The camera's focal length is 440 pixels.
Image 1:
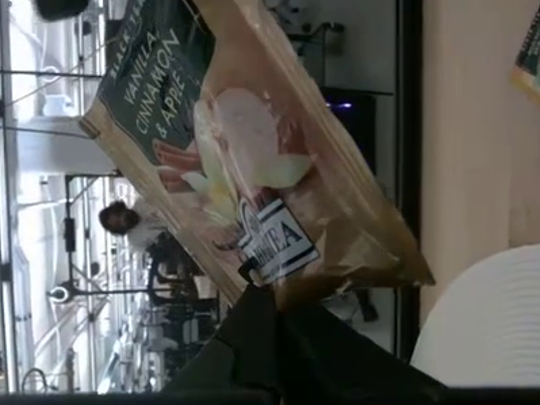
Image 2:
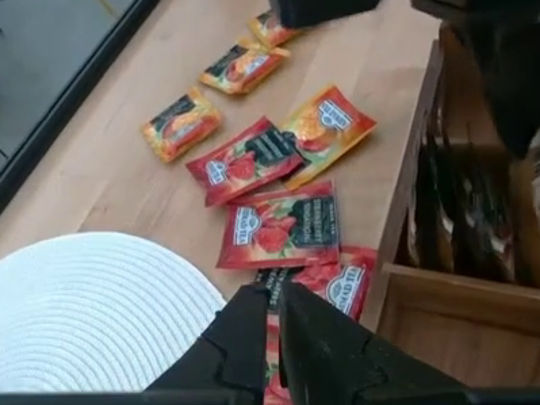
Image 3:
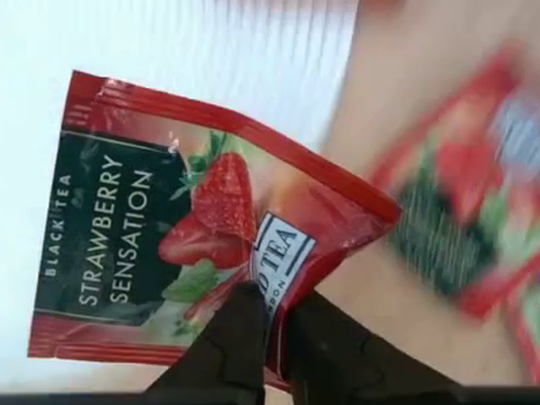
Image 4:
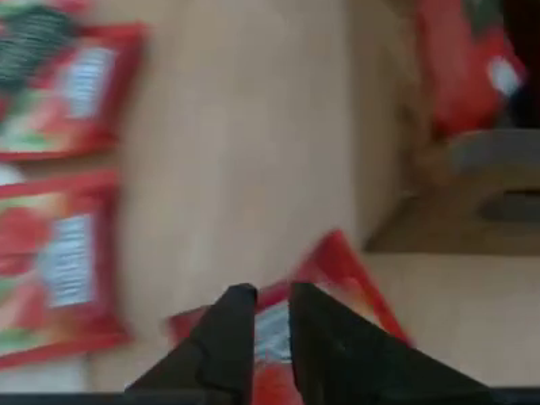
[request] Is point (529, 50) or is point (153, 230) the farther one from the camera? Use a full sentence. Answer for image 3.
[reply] Comparing point (153, 230) and point (529, 50), the more distant object is point (529, 50).
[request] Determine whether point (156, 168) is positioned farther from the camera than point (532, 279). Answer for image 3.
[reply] no
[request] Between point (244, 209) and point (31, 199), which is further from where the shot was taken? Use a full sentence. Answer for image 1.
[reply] Comparing point (244, 209) and point (31, 199), the more distant object is point (31, 199).
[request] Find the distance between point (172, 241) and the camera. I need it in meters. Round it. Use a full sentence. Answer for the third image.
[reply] The depth of point (172, 241) is 0.1 metres.
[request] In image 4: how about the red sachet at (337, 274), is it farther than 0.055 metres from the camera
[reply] yes
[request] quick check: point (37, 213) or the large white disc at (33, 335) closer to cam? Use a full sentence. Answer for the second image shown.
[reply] Weighing point (37, 213) against the large white disc at (33, 335) for camera distance, the nearer is the large white disc at (33, 335).
